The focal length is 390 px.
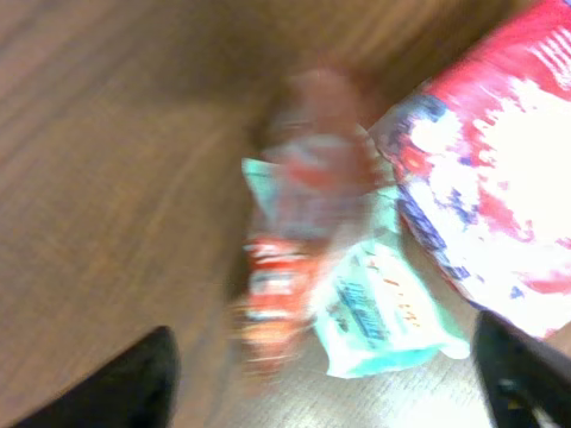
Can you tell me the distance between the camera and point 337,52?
234mm

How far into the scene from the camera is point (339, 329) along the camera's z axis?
0.654 feet

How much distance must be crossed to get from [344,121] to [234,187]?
0.294 feet

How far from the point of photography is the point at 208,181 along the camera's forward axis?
0.24 meters

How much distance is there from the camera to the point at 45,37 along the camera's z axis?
0.24 m

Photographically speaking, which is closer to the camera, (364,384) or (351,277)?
(351,277)

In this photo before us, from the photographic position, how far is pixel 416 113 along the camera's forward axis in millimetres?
182

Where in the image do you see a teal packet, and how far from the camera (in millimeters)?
(370, 302), 184 millimeters

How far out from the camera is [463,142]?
0.17 metres

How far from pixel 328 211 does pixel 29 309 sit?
0.676 feet

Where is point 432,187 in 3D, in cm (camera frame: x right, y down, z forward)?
(7.0, -1.3, 17.8)

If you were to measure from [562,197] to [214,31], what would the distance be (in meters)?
0.21

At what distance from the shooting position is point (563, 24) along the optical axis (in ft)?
0.56

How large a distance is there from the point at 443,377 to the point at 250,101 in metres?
0.21

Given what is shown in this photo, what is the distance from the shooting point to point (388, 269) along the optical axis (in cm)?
17.4

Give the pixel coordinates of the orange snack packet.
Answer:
(294, 239)

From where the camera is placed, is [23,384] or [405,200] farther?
[23,384]

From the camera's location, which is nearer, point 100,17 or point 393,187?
point 393,187

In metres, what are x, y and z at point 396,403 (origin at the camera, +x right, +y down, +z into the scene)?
(0.070, 0.119, 0.236)
